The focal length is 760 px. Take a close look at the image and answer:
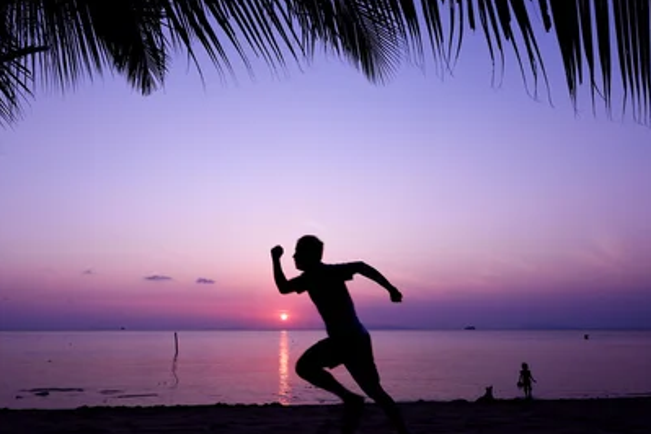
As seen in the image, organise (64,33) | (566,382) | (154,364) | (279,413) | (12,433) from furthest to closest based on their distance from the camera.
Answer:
(154,364) → (566,382) → (279,413) → (12,433) → (64,33)

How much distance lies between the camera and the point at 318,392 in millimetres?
35008

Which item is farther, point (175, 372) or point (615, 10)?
point (175, 372)

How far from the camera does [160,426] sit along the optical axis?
762 cm

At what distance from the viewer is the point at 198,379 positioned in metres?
47.6

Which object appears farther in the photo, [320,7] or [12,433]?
[12,433]

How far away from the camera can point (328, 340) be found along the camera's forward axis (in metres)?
5.60

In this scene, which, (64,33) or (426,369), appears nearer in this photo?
(64,33)

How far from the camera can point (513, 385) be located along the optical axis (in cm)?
4266

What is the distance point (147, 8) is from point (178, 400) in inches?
1163

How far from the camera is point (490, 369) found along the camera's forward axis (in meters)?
61.2

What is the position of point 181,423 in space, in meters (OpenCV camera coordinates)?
(-1.49, 2.14, 7.90)

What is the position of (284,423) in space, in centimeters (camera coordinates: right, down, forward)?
(-42, 212, 787)

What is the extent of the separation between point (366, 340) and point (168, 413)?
431 centimetres

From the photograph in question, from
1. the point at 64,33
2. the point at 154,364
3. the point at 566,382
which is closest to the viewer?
the point at 64,33

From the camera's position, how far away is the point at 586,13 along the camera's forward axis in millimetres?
2324

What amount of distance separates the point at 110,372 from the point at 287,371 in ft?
44.6

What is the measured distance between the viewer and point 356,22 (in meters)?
3.28

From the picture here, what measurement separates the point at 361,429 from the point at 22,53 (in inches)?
226

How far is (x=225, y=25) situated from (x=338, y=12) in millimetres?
491

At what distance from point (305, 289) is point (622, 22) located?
356 centimetres

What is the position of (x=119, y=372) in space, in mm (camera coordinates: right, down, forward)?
(-14767, 11175, 54302)

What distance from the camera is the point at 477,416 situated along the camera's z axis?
864 centimetres
